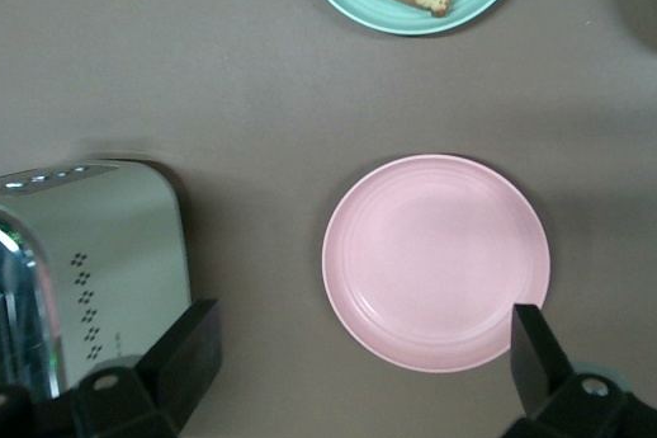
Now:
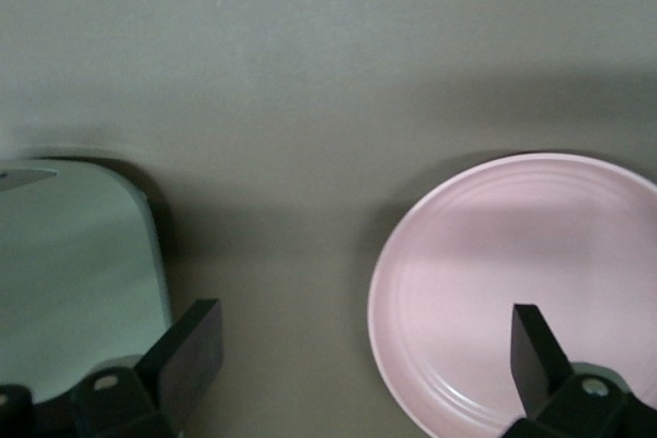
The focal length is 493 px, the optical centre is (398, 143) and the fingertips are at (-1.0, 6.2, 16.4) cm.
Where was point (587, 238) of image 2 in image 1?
[465, 212]
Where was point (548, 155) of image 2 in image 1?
[437, 156]
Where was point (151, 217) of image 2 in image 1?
[177, 203]
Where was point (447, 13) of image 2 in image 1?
[372, 66]
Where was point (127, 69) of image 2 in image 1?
[162, 99]
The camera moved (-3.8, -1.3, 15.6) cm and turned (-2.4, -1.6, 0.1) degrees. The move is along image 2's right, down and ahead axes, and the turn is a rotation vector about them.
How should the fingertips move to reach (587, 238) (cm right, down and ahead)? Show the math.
In image 1: (465, 212)
Lens distortion: small
Without the rotation = (465, 212) rotated by (2.4, 1.6, -0.1) degrees = (479, 191)
Shift in x = 479 − 587 = -108 px
Pixels from centre = 479 − 398 = 81 px
Depth = (focal length × move right − pixels from centre × move ahead) / shift = (493 × (-3.8) − 81 × 15.6) / (-108) = (-1873.4 − 1263.6) / (-108) = -3137 / (-108) = 29.0 cm
Right of the camera = (x − centre x) × depth / focal length = (587 − 398) × 29.0 / 493 = 11.1 cm
Down from the camera = (y − centre y) × depth / focal length = (238 − 143) × 29.0 / 493 = 5.6 cm
Offset = (right, down, depth) − fingertips = (11.1, 5.6, 29.0) − (-1.0, 6.2, 16.4) = (12.1, -0.6, 12.6) cm
If I closed now, would that point be between the fingertips? no
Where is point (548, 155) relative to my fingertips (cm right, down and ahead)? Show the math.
In image 1: (437, 156)
Lens distortion: small
Without the rotation = (437, 156) rotated by (2.4, 1.6, -0.1) degrees = (451, 135)
Shift in x = 451 − 548 = -97 px
Pixels from centre = 451 − 398 = 53 px
Depth = (focal length × move right − pixels from centre × move ahead) / shift = (493 × (-3.8) − 53 × 15.6) / (-97) = (-1873.4 − 826.8) / (-97) = -2700.2 / (-97) = 27.8 cm
Right of the camera = (x − centre x) × depth / focal length = (548 − 398) × 27.8 / 493 = 8.5 cm
Down from the camera = (y − centre y) × depth / focal length = (155 − 143) × 27.8 / 493 = 0.7 cm
Offset = (right, down, depth) − fingertips = (8.5, 0.7, 27.8) − (-1.0, 6.2, 16.4) = (9.5, -5.5, 11.4) cm
If I closed now, would that point be between the fingertips? no
